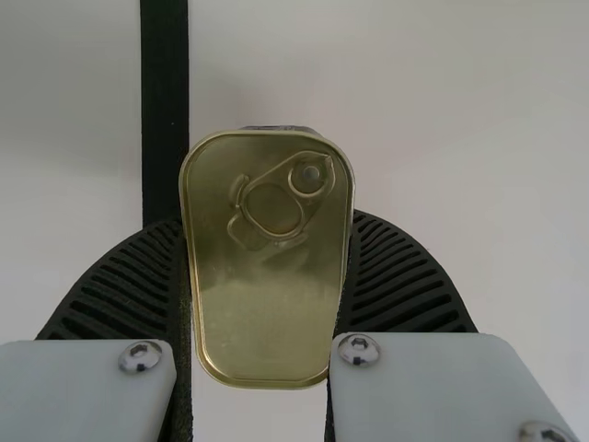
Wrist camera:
closest to lens, pixel (239, 40) or the can at pixel (267, 323) ... The can at pixel (267, 323)
pixel (86, 47) camera distance ... 18.7 cm
the can at pixel (267, 323)–pixel (362, 241) distance ... 4.1 cm
pixel (67, 271) camera distance ... 18.8 cm
nearer item, pixel (435, 349) vs pixel (447, 184) ... Pixel (435, 349)
greater camera distance (pixel (154, 87), pixel (362, 241)) ... Pixel (154, 87)
